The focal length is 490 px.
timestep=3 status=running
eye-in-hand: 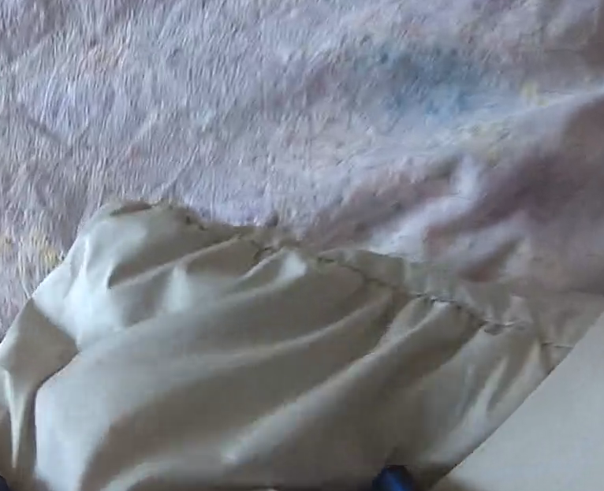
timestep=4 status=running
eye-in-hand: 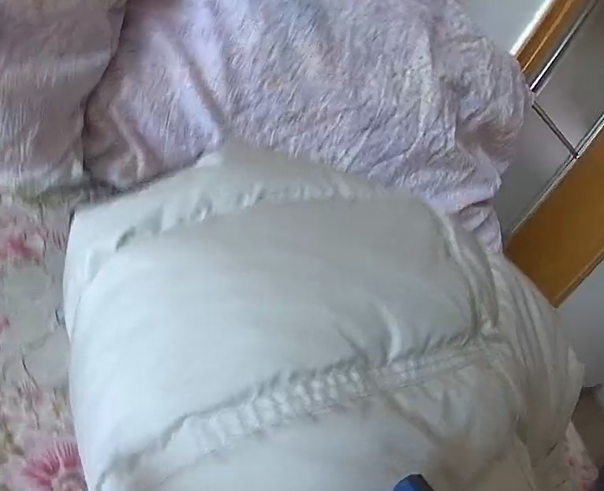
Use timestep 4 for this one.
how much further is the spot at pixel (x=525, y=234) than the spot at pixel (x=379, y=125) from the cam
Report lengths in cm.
120.6 centimeters
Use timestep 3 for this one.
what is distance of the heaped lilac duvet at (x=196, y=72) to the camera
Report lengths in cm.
22.3 centimeters
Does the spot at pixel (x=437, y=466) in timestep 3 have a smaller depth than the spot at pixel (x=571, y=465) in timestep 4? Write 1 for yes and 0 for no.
1
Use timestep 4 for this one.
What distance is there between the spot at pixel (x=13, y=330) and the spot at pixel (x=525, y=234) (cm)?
173.3 centimeters
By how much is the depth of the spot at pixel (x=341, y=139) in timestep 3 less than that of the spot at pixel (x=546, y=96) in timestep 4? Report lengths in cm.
103.6 centimeters
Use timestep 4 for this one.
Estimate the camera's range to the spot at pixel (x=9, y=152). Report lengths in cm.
27.0 centimeters
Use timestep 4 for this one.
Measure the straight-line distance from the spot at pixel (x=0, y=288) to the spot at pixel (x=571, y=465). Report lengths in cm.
59.3 centimeters
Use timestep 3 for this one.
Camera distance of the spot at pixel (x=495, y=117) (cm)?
21.5 centimeters
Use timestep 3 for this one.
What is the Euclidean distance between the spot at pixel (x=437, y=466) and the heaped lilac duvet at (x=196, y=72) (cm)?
19.6 centimeters
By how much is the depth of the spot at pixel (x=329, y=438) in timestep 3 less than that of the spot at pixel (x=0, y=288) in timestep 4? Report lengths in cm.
11.5 centimeters
